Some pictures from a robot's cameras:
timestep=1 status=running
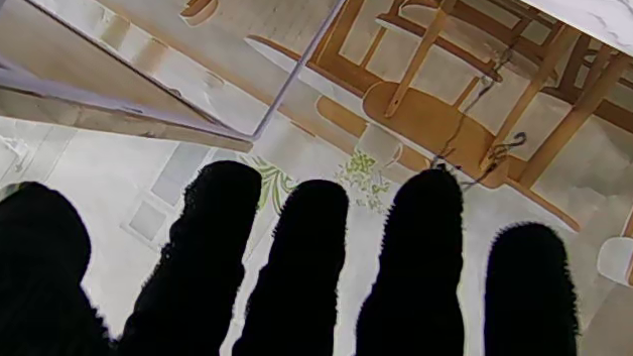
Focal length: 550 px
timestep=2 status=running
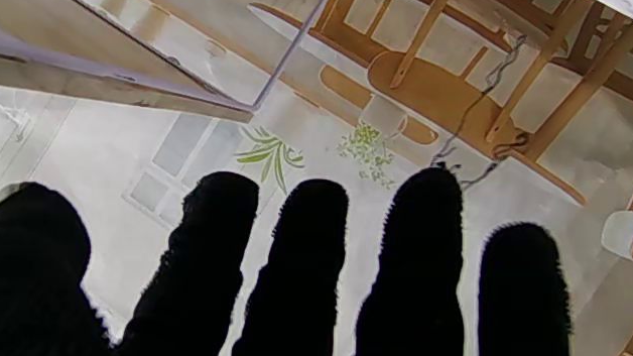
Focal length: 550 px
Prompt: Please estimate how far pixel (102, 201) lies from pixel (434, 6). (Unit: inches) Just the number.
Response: 17.6

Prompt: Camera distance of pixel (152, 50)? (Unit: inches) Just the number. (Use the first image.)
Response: 25.8

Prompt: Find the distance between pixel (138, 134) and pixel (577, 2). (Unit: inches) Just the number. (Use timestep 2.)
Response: 20.1

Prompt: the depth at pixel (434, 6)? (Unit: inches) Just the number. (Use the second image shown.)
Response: 24.8

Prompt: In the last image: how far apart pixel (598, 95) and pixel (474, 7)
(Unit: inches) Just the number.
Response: 6.3

